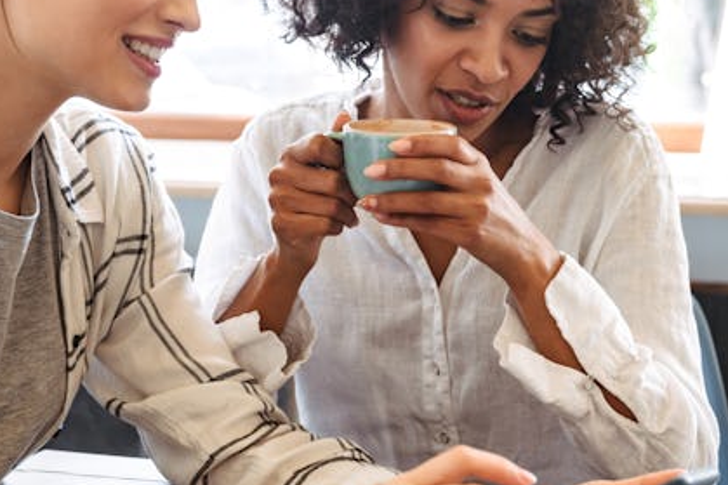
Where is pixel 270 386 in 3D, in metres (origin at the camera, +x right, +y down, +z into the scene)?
(-0.09, 0.15, 1.41)

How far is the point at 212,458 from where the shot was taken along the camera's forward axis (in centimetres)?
127

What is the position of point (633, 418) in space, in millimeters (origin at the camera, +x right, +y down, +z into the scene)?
(263, 171, 1388)

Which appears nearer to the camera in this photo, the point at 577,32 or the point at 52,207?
the point at 52,207

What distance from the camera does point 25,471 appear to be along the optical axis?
1418 millimetres

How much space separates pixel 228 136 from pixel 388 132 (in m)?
1.61

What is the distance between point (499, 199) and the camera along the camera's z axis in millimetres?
1369

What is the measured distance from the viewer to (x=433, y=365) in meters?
1.61

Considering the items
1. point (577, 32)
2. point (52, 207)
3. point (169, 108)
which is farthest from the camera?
point (169, 108)

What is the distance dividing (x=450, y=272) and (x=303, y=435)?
378mm

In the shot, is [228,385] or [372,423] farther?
[372,423]

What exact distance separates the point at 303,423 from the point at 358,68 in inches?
18.0

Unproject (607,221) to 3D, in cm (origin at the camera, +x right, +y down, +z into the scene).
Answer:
(27, -2, 157)

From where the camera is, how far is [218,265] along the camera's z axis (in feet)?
5.52

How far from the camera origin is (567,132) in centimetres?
167

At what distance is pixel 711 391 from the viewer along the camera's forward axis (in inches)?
73.7

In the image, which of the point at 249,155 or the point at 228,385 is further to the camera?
the point at 249,155

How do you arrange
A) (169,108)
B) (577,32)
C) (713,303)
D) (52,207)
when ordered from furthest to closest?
(169,108), (713,303), (577,32), (52,207)

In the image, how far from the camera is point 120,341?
1.37m

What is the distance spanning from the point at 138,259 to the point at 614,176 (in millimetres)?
556

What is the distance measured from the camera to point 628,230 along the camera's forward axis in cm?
154

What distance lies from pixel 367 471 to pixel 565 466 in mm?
430

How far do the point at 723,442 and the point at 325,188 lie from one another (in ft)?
2.67
